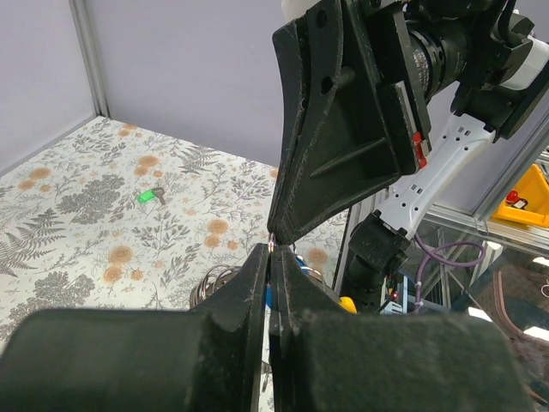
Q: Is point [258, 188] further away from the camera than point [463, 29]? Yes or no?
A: yes
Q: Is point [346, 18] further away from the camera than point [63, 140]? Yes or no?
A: no
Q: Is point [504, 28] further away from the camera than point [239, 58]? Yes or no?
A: no
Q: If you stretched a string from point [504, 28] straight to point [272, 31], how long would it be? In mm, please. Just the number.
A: 545
